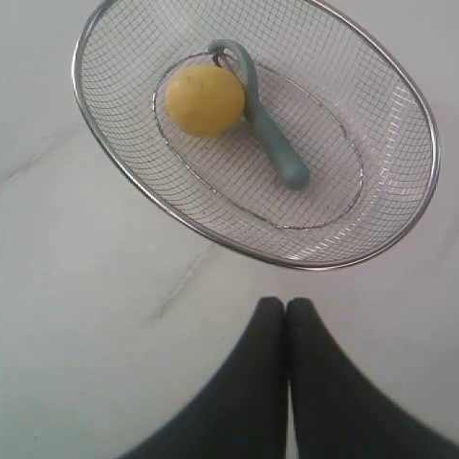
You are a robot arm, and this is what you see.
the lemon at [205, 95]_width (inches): 2.4
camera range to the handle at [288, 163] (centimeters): 40.3
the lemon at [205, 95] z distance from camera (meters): 0.347
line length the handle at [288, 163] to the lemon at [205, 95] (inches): 3.7
